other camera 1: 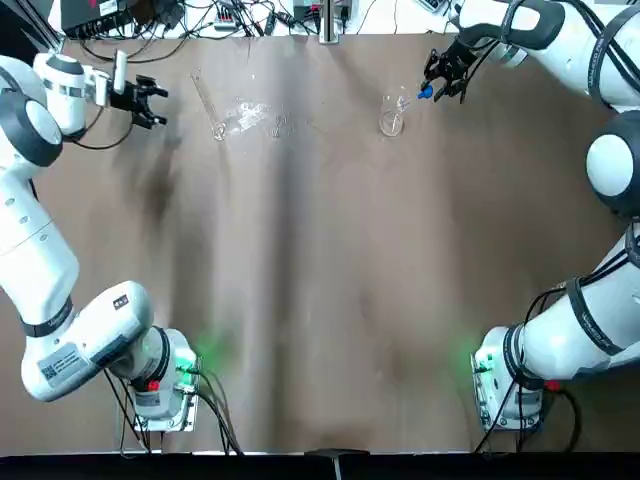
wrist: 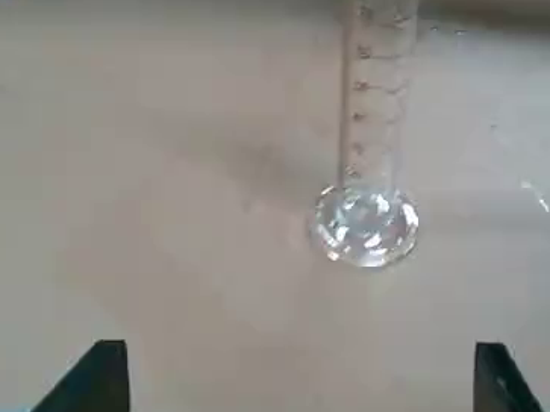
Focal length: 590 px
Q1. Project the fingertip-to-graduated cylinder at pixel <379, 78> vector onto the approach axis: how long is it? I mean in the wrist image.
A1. 9.9 cm

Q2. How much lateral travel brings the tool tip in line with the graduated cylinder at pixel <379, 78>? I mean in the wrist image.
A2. 2.5 cm right

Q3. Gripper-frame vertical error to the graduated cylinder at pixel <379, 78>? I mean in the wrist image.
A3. 7.3 cm up

